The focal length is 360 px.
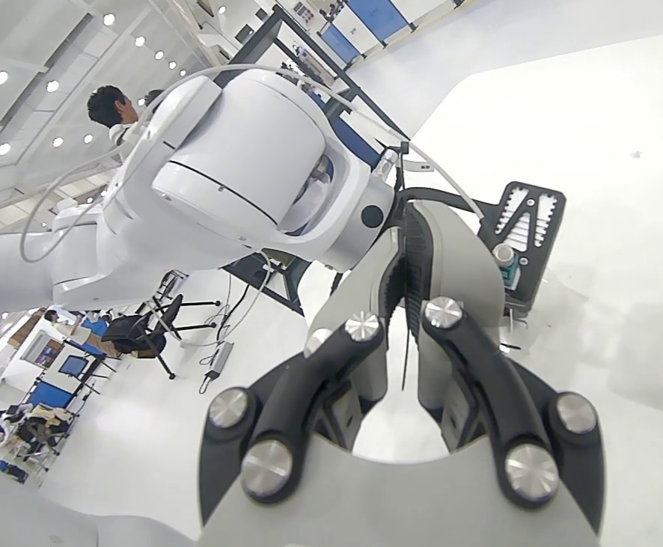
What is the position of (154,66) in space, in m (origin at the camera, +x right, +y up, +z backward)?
(-2.932, 3.420, -5.938)

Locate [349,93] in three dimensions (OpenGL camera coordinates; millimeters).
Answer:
(80, 747, -1414)

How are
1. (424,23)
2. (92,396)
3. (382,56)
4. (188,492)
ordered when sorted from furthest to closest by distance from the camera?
(92,396) → (382,56) → (424,23) → (188,492)

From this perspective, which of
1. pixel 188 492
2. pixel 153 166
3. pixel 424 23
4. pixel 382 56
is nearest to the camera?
pixel 153 166

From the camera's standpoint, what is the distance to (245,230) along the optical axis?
0.715ft

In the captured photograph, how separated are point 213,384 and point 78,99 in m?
5.326

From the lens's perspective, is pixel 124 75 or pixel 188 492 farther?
pixel 124 75

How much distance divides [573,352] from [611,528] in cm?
10.9

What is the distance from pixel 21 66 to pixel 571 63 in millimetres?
6371

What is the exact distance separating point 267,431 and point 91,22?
6809mm

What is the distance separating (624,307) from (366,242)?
0.195 meters

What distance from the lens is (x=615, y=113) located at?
0.323 metres

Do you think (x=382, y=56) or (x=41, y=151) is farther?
(x=41, y=151)

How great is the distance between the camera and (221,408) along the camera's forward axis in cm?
7.8

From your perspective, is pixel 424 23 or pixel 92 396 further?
pixel 92 396

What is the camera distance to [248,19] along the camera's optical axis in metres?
5.267

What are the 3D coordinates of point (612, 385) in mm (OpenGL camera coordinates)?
(187, -77, -217)

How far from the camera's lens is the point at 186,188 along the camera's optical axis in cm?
20.4

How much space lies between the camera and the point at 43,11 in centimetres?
418.6

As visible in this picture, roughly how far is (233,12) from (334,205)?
6.642m

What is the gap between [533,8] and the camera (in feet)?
7.407

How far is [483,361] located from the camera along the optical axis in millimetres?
75

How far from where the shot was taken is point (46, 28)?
4.399 metres
